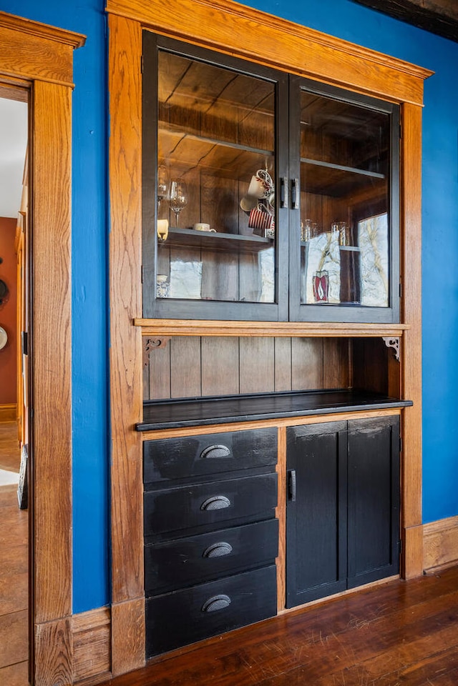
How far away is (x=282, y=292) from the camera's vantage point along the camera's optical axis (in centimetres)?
187

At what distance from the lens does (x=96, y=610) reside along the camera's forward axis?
1.59 meters

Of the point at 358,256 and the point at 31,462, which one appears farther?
the point at 358,256

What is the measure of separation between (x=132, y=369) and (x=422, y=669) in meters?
1.46

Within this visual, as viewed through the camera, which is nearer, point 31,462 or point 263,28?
point 31,462

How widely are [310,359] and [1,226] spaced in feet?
18.2

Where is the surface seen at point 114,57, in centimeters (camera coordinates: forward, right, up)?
(158, -40, 99)

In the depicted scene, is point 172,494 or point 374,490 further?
point 374,490

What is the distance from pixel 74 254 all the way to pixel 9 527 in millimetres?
2057

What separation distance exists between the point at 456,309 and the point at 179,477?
67.2 inches

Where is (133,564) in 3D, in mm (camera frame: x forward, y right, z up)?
(1615, -340, -791)

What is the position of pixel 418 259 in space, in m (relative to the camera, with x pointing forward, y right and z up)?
(2.20, 0.92, 0.40)

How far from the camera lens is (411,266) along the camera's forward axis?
217 cm

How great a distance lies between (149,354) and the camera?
204cm

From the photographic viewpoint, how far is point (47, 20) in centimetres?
151

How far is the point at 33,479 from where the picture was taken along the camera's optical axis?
151 centimetres

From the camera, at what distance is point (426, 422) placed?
90.8 inches

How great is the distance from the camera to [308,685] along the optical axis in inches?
58.9

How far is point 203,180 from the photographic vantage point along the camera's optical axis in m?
1.88

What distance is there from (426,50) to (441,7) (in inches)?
7.1

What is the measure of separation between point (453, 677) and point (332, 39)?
2.49 metres
